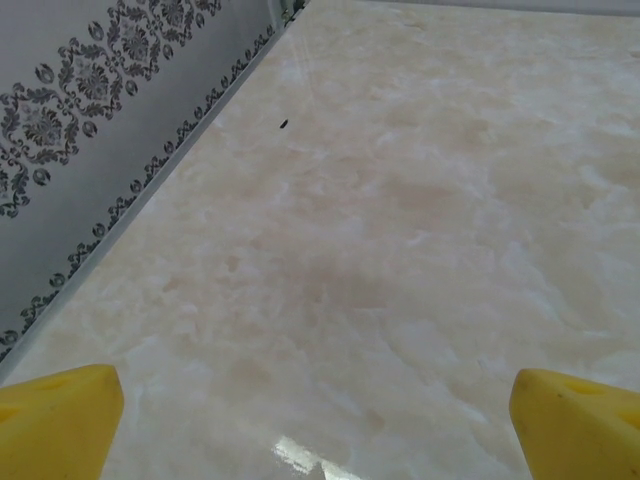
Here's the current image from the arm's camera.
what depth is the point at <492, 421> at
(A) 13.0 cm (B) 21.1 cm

B

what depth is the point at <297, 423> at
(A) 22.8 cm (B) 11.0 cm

A

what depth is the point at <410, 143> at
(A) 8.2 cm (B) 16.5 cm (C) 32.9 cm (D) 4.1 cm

C

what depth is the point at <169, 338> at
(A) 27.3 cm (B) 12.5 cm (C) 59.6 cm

A

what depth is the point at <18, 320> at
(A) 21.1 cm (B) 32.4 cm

B

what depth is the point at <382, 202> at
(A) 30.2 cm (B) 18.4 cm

A

